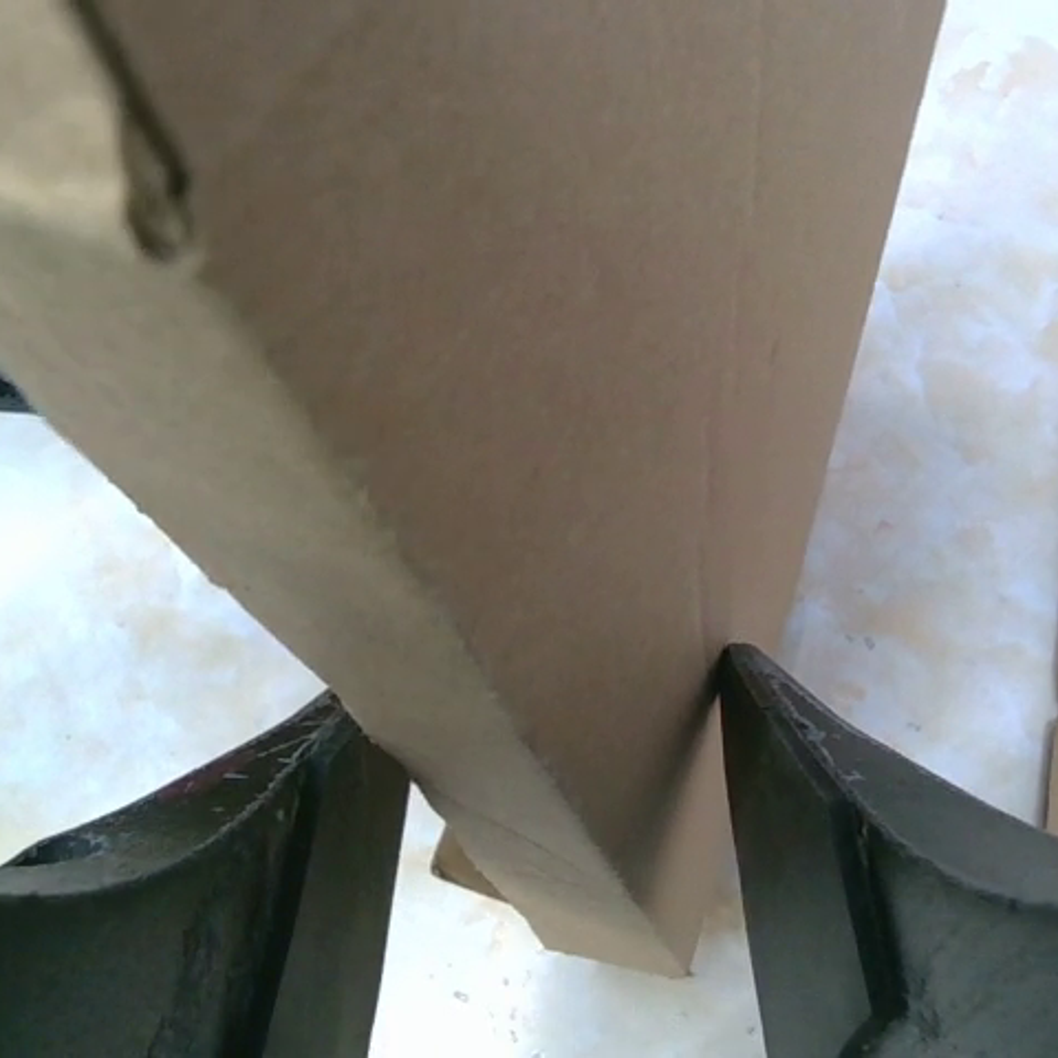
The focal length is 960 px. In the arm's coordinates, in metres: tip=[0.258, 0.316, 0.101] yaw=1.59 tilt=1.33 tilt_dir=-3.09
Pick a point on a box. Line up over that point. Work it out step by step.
Box: pixel (585, 441)
Spot straight below the gripper: (622, 781)
Error right in the picture ≈ 0.012 m, after correcting for the viewing angle (in raw pixels, the point is left of the landing spot)
Error up in the picture ≈ -0.005 m, after correcting for the viewing angle (in raw pixels, the point is above the landing spot)
Picture right, in the arm's axes = (cos(yaw), sin(yaw)) = (cos(1.59), sin(1.59)) = (-0.019, 1.000)
Picture up, in the arm's axes = (-sin(yaw), cos(yaw)) = (-1.000, -0.019)
Move = error right × picture right + error up × picture up = 0.012 × (-0.019, 1.000) + (-0.005) × (-1.000, -0.019) = (0.005, 0.012) m
Target = tip + move = (0.258, 0.316) + (0.005, 0.012) = (0.263, 0.328) m
Length of the move = √(0.005² + 0.012²) = 0.013 m
Lined up before the move (within 0.02 m)? 0.013 < 0.02, so yes
